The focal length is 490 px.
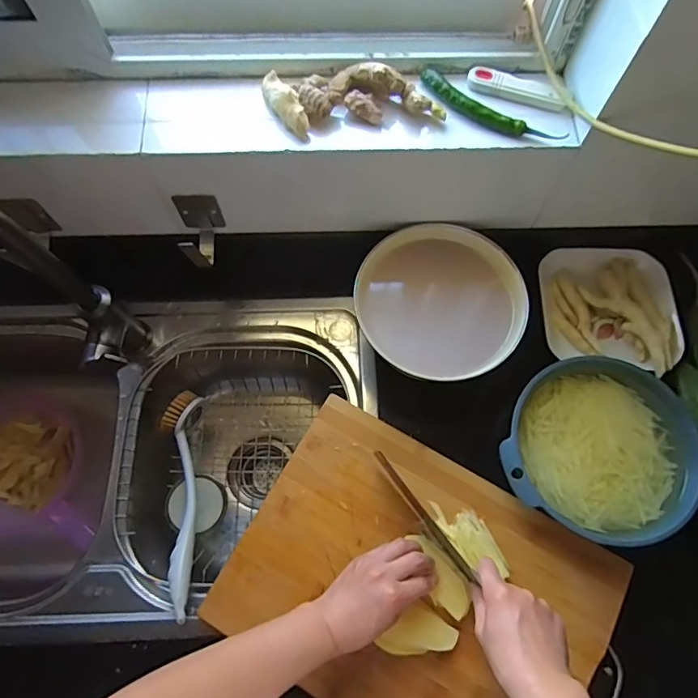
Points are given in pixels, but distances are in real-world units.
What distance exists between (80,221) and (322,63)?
360 mm

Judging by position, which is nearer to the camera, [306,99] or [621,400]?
[306,99]

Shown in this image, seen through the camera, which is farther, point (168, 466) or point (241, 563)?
point (168, 466)

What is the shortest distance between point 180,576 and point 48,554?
42.6 cm

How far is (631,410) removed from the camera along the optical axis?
0.591 metres

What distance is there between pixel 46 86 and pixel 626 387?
75.9 cm

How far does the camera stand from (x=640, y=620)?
2.331ft

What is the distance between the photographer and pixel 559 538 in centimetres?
55.5

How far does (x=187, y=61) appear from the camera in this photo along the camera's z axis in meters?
0.510

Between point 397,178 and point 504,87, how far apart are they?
202 mm

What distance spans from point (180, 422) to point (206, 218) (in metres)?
0.280

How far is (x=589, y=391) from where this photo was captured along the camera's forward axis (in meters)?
0.600

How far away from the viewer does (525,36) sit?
51.5cm

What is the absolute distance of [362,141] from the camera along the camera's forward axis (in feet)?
1.691

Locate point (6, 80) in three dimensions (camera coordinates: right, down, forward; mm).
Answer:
(-366, -287, 521)

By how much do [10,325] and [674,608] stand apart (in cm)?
101.7

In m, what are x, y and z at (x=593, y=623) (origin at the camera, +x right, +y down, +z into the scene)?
(0.265, 0.298, 0.529)

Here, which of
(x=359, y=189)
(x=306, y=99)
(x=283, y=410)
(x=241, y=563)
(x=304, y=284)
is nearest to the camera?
(x=306, y=99)

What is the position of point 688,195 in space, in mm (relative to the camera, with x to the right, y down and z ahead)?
(415, -188, 596)

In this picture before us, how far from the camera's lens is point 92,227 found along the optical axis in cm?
63.5

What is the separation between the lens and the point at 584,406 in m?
0.594

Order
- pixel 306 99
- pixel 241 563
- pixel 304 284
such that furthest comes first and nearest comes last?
pixel 304 284
pixel 241 563
pixel 306 99

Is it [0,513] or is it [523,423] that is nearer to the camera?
[523,423]
